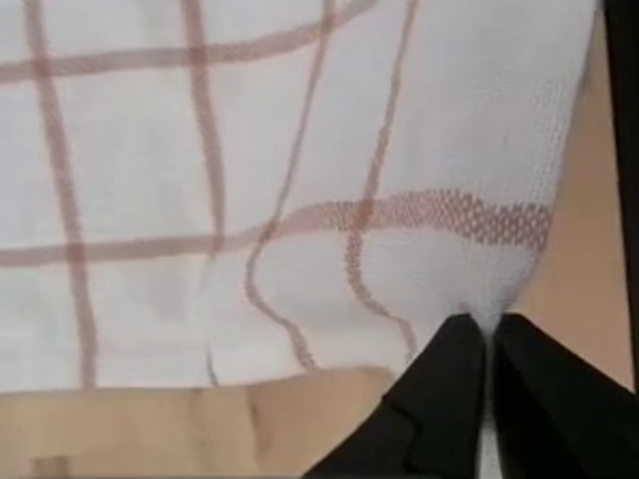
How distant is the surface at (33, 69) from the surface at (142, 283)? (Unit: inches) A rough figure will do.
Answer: 3 in
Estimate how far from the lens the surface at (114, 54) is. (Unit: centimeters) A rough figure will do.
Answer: Approximately 25 cm.
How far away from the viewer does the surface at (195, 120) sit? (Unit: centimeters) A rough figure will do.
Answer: The depth is 25 cm.
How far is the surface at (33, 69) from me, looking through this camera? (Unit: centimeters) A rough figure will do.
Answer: Roughly 25 cm from the viewpoint.
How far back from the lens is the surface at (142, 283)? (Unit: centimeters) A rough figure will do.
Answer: 26 cm or so.
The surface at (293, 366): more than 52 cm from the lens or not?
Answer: no
